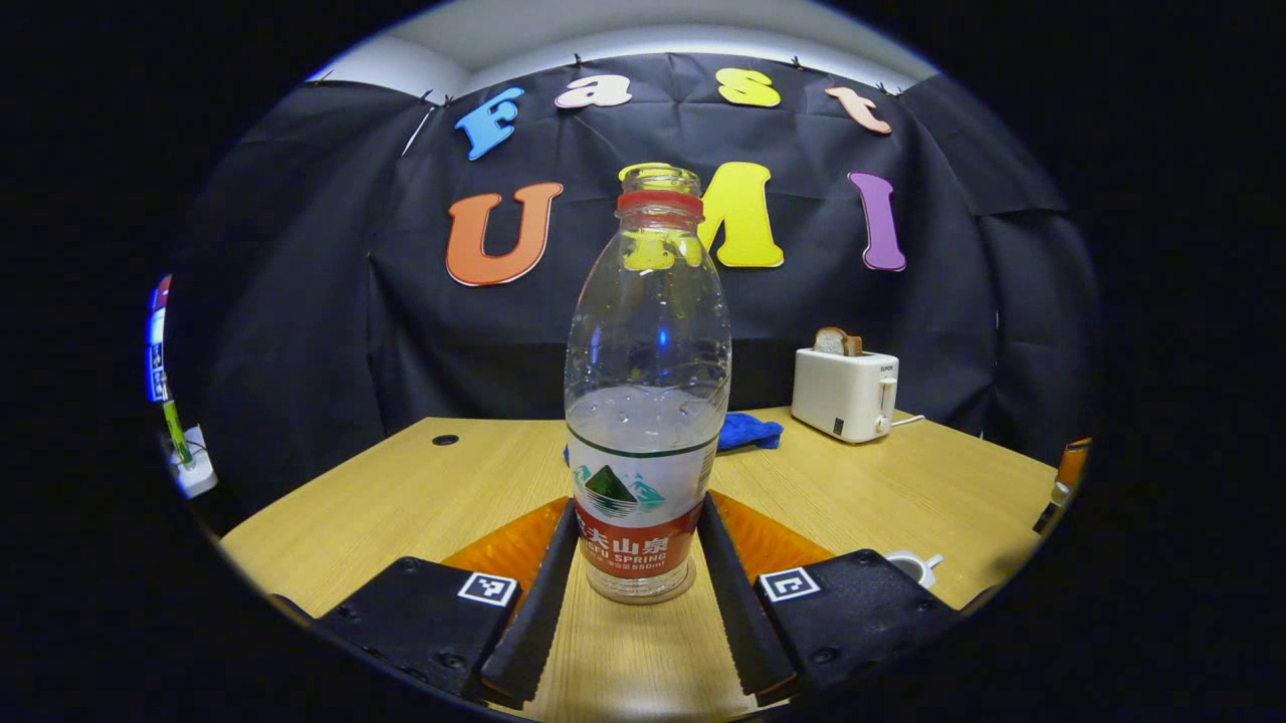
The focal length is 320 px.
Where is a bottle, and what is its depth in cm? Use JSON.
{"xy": [648, 402], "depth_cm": 8.8}
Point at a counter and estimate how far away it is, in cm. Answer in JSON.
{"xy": [422, 492], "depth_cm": 30.0}
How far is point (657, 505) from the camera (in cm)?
9.7
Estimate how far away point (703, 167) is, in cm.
56.9
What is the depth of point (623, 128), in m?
0.565
